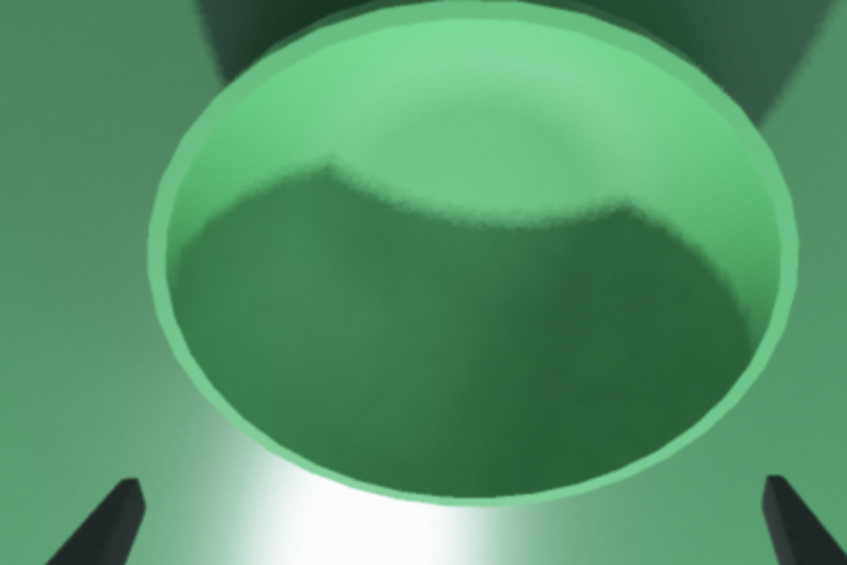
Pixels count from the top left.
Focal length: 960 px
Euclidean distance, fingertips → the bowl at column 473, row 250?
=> 7.4cm.
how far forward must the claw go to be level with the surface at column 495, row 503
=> 4.4cm.
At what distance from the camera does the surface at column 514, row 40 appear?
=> Roughly 17.2cm.
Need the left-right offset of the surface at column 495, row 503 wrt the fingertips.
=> From here, 0.7cm right.
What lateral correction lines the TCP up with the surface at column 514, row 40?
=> Close to 1.0cm right.
